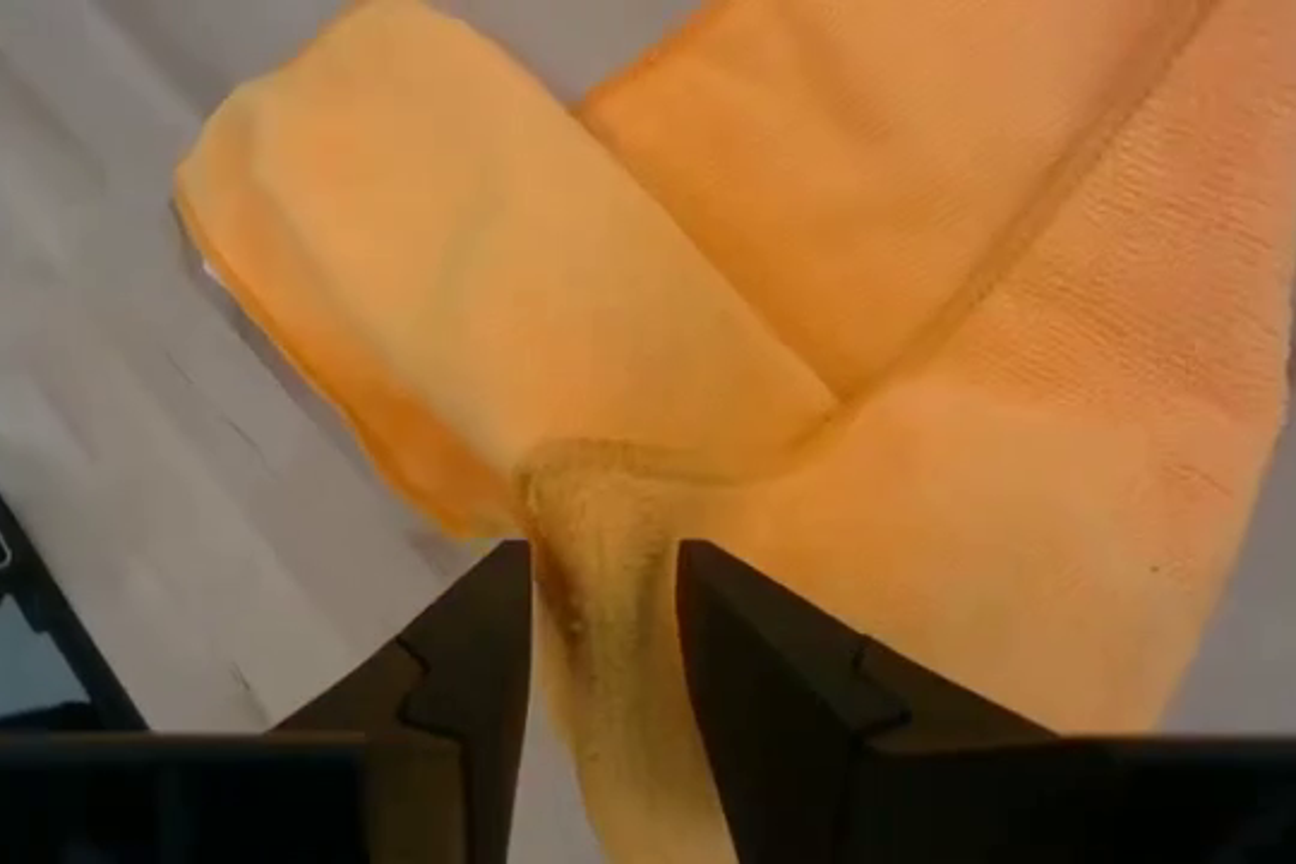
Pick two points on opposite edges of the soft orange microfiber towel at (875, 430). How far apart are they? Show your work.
True size ≈ 20.9 cm
Edge pixels: (356, 430), (1275, 430)
Size in pixels = 1275 − 356 = 919 px
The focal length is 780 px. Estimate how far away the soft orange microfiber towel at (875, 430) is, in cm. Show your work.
Depth = focal length × true size / size in pixels = 780 × 20.9 / 919 = 17.7 cm
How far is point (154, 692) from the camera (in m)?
0.30
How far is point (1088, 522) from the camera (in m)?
0.15
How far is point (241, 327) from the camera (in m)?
0.28
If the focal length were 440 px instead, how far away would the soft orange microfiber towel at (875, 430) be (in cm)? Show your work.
Depth = focal length × true size / size in pixels = 440 × 20.9 / 919 = 10.0 cm
